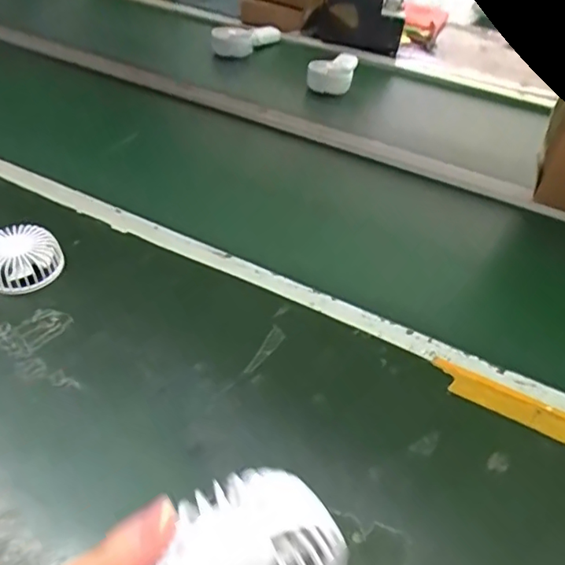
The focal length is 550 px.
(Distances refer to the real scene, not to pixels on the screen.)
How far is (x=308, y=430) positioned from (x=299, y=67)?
37.91 inches

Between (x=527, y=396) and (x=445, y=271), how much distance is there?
2.524ft

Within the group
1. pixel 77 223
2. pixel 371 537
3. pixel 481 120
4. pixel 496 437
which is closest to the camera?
pixel 371 537

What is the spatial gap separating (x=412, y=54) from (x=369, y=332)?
34.81 inches

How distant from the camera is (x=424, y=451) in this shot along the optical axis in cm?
51.3

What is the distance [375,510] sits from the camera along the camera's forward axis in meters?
0.472

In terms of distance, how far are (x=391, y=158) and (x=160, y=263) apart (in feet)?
2.154

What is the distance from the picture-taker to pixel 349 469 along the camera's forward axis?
0.495 metres

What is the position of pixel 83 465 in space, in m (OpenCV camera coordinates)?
(-0.175, 0.161, 0.488)

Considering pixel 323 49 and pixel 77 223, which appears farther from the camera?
pixel 323 49

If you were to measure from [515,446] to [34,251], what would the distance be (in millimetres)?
536

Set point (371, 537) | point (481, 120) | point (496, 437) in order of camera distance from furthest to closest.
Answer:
point (481, 120) > point (496, 437) > point (371, 537)

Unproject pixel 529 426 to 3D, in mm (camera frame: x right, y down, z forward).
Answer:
(239, 140, 537)

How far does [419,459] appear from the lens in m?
0.507

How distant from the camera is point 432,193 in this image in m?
1.243

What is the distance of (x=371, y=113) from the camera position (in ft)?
3.855

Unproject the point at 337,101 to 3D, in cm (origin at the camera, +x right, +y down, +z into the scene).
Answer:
(11.2, -37.2, 113.6)

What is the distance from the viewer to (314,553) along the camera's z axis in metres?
0.267

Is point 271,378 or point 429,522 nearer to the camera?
point 429,522

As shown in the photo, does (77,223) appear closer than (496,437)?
No

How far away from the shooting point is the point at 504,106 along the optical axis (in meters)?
1.207

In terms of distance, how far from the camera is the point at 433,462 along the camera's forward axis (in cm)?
50.7

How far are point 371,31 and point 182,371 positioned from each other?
3.260 ft
